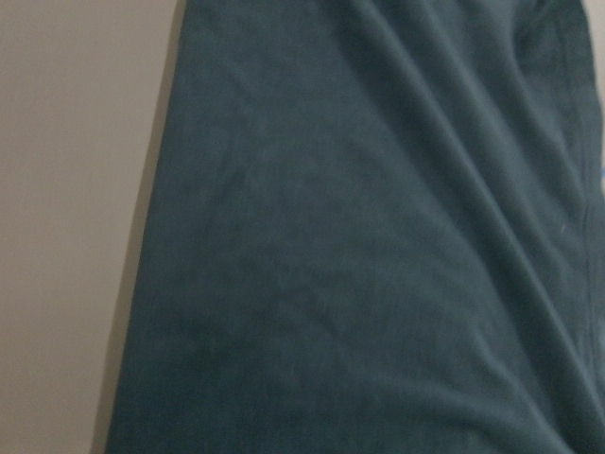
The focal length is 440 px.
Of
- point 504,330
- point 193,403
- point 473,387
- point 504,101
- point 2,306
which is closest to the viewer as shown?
point 2,306

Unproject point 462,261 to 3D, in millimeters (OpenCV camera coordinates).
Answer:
(99, 20, 274)

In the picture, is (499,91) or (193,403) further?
(499,91)

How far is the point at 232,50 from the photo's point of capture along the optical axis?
242 millimetres

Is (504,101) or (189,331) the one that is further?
(504,101)

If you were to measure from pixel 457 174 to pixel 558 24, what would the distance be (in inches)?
8.78

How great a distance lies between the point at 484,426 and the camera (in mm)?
242

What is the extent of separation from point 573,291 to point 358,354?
0.629 ft

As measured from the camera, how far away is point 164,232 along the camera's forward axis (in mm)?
202

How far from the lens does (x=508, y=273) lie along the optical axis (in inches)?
11.45

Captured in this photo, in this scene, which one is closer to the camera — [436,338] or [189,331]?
[189,331]

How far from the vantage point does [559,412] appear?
11.19 inches

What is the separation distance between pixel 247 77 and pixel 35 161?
114 millimetres

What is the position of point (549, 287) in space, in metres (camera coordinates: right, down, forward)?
(0.176, 0.041, 0.313)

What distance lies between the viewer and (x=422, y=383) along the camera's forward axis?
0.243 meters

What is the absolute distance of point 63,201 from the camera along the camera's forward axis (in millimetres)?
187

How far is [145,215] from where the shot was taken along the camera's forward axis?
0.202m

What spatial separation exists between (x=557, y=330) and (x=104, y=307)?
0.284 meters

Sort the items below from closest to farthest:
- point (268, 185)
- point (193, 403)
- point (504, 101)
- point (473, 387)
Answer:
point (193, 403) → point (268, 185) → point (473, 387) → point (504, 101)

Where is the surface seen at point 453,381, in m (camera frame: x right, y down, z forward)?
(0.085, 0.086, 0.250)

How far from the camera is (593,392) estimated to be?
0.981 ft

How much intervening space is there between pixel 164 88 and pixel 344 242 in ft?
0.403

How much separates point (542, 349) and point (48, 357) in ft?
0.935
